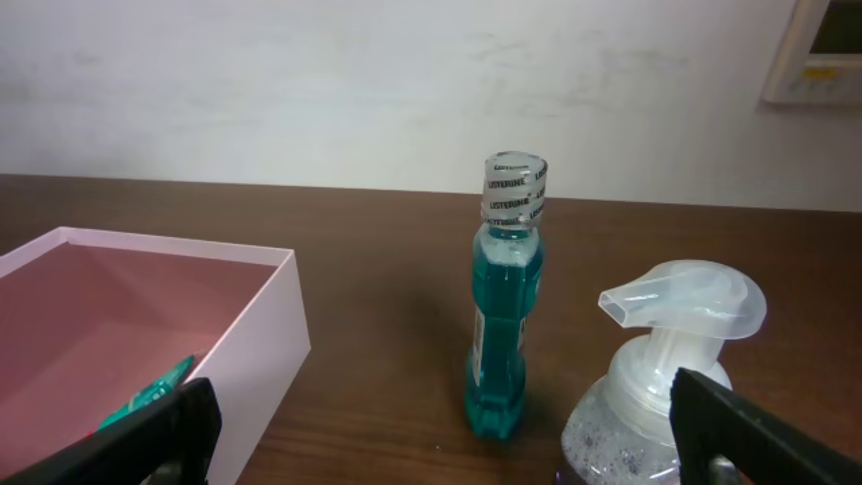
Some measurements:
Which one is less far from the gripper tips: the small bottle seen at (692, 298) or the blue mouthwash bottle seen at (507, 243)?
small bottle
How far forward is the white box seen at (121, 302), measured from the fingertips along where the gripper points? In cm, please.
23.2
Is the gripper currently to the right of the white box seen at (121, 302), so that it must move left? Return a boolean.
true
